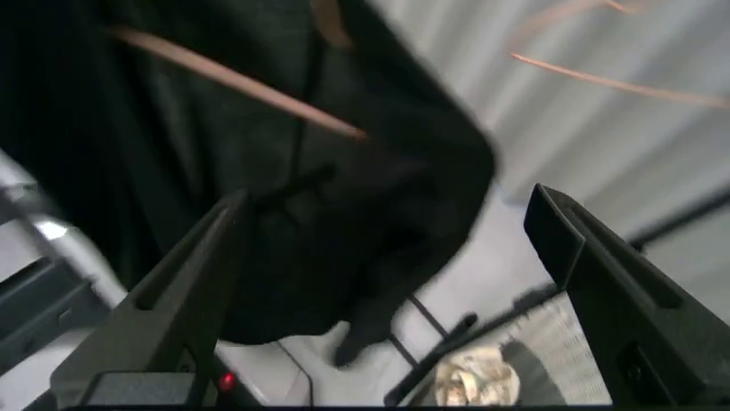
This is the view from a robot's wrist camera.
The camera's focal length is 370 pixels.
The spot at column 526, row 51 closer than the spot at column 520, row 341?
no
Which one's nearer, the spot at column 524, row 156 or the spot at column 614, row 127?
The closer one is the spot at column 614, row 127.
Depth of the spot at column 501, row 87 from the viewer?
1.38 m from the camera.
How far away from the viewer does the spot at column 494, row 125 sit?
The camera is 1.46 m from the spot at column 494, row 125.
What distance is the spot at column 504, row 55 from the camera at?
1.31 m.
how far apart the spot at column 524, row 156 and the spot at column 494, row 125
About 0.17 m apart.
Estimate the distance that separates the spot at column 520, row 341 and the spot at column 614, row 127.
Just about 0.75 m.
